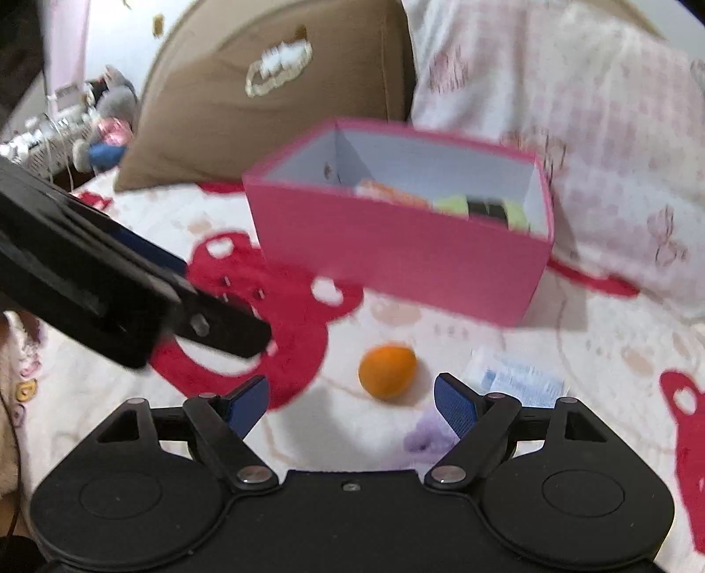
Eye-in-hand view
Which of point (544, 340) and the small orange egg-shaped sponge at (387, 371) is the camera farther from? point (544, 340)
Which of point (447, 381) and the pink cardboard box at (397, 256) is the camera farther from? the pink cardboard box at (397, 256)
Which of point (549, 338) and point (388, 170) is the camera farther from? point (388, 170)
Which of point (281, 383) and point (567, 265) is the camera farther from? point (567, 265)
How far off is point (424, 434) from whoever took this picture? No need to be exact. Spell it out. twenty centimetres
